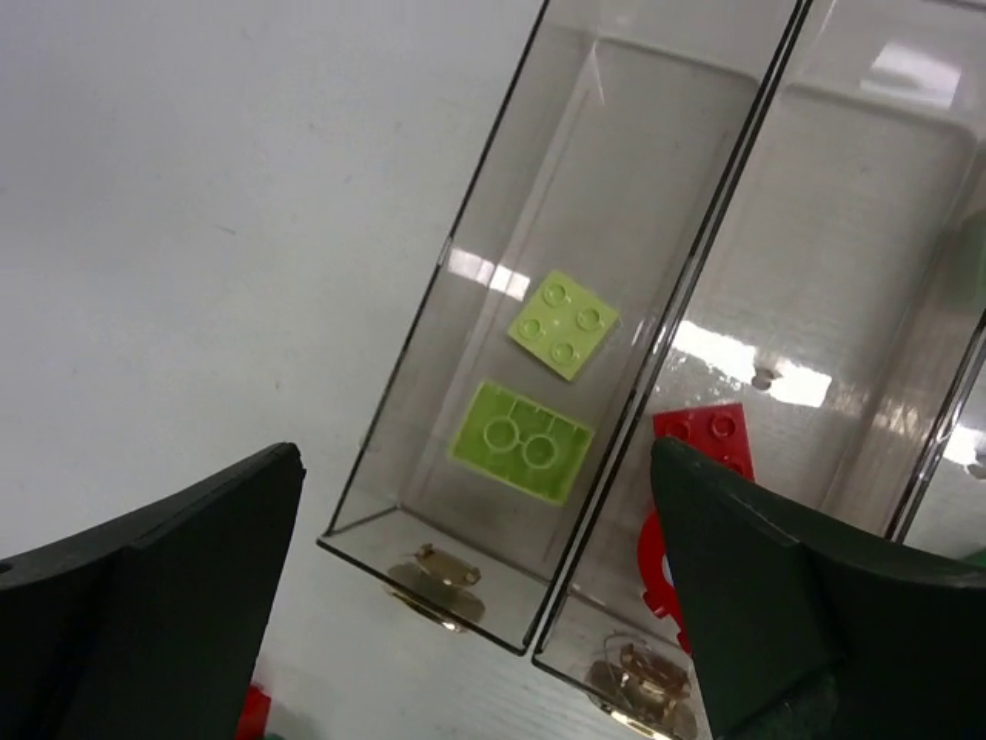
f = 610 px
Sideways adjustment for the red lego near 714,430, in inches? 3.2 inches right.
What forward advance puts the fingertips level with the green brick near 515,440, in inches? Approximately 2.0 inches.
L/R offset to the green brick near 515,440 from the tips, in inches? 0.5 inches right.
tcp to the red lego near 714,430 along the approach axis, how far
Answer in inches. Approximately 1.6 inches.
